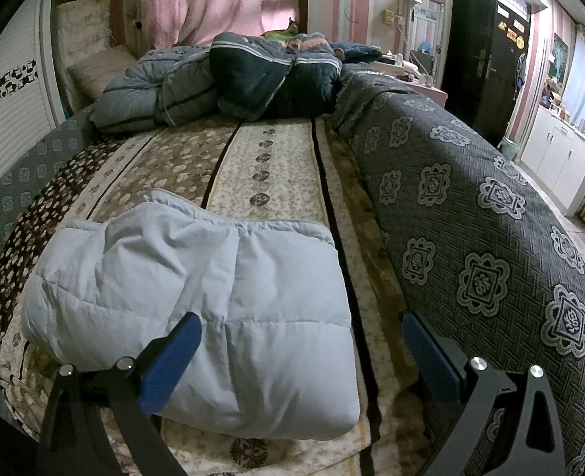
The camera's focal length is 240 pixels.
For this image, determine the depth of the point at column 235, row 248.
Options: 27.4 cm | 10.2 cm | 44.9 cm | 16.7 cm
27.4 cm
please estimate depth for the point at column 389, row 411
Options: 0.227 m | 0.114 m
0.227 m
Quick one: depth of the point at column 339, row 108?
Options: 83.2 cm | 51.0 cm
83.2 cm
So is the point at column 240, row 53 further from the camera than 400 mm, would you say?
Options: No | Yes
Yes
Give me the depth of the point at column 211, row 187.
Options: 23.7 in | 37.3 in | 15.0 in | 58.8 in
23.7 in
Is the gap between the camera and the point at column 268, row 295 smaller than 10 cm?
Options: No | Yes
No
